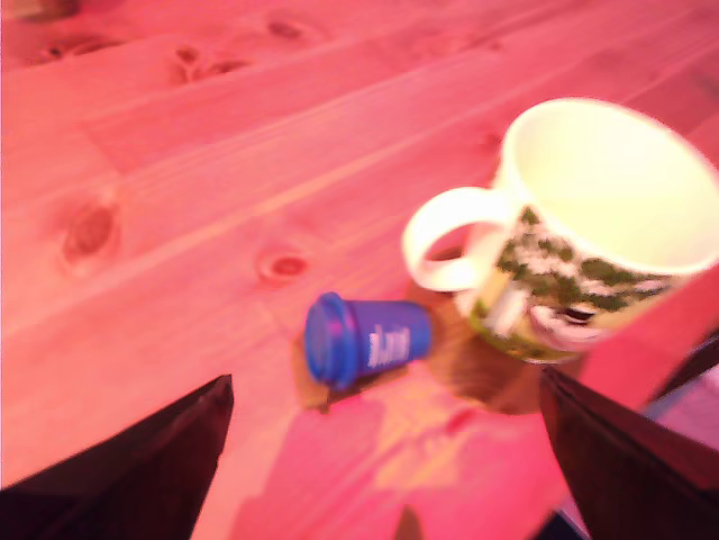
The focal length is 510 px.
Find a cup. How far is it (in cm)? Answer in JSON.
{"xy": [595, 219], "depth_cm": 22.6}
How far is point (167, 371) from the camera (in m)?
0.19
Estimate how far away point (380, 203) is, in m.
0.26
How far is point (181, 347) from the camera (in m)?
0.20
